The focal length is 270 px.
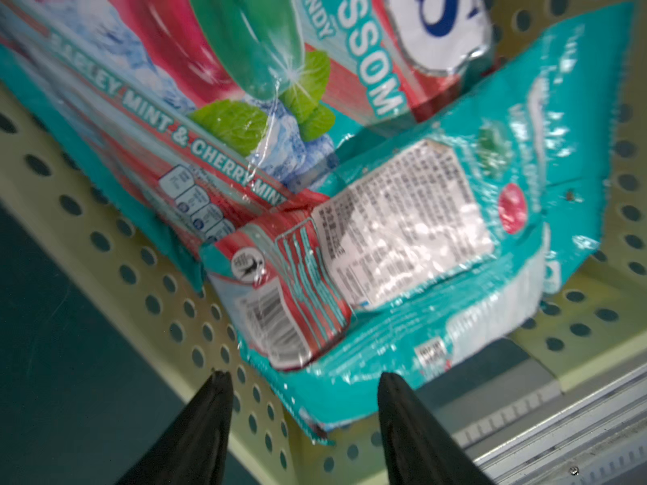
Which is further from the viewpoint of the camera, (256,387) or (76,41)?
(256,387)

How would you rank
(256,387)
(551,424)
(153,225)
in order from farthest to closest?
(551,424), (256,387), (153,225)

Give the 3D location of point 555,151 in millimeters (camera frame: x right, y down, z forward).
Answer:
(83, -31, 103)

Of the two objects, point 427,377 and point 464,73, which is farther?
point 427,377

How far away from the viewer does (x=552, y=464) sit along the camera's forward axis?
11.88 inches

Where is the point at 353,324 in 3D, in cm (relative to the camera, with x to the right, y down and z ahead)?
(1.2, 3.2, 11.6)

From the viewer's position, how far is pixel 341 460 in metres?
0.149

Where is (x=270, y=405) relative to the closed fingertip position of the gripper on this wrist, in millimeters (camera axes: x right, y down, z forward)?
(-24, 39, 59)

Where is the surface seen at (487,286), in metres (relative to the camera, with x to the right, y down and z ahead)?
(0.065, 0.016, 0.115)

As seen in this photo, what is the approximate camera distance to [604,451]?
1.002 feet

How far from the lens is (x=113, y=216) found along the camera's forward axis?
10.4cm

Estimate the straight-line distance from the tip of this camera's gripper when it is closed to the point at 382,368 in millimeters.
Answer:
38

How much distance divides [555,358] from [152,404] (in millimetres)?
259

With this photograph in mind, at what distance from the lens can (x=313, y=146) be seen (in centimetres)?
10.2

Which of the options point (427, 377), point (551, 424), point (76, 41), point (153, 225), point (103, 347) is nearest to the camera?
point (76, 41)

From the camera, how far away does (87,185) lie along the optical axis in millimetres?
99

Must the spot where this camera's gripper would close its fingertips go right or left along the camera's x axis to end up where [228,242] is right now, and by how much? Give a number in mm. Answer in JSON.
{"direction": "left", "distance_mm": 28}

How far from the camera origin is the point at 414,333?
117 millimetres

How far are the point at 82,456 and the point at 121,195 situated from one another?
235mm

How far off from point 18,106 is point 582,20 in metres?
0.181

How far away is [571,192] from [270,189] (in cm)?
11.9

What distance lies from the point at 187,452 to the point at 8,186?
0.287 ft

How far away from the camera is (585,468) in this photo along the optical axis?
0.310m

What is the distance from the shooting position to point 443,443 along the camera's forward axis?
67mm

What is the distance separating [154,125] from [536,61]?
0.124m

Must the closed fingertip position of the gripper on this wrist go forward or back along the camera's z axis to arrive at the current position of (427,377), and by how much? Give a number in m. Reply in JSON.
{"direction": "forward", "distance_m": 0.032}

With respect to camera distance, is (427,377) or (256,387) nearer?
(427,377)
